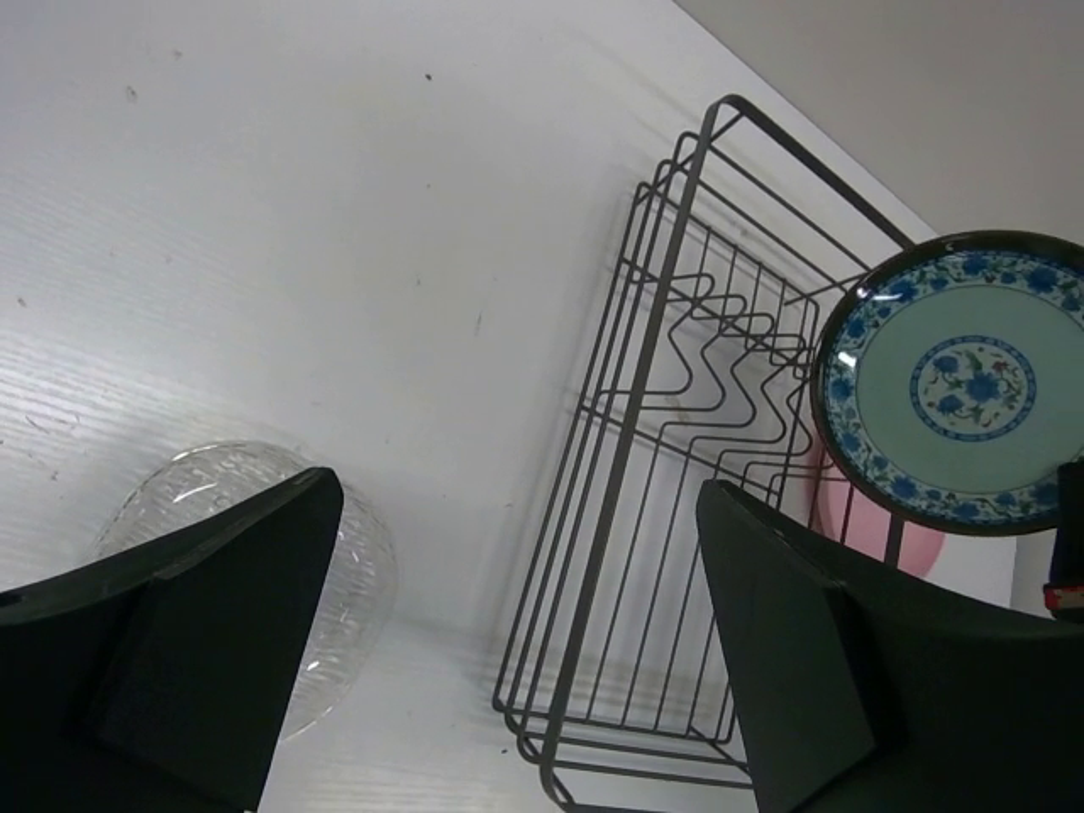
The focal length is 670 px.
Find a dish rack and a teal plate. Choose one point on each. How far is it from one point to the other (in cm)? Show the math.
Dish rack: pixel (747, 237), depth ~ 55.7 cm
Teal plate: pixel (951, 368), depth ~ 33.8 cm
Offset in the image plane ~ 12.9 cm
Depth offset = 55.7 - 33.8 = 21.9 cm
Distance = sqrt(offset in the image plane**2 + depth offset**2) = sqrt(12.9**2 + 21.9**2) = 25.4 cm
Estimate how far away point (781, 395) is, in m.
0.57
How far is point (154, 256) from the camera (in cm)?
33.0
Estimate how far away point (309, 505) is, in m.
0.13
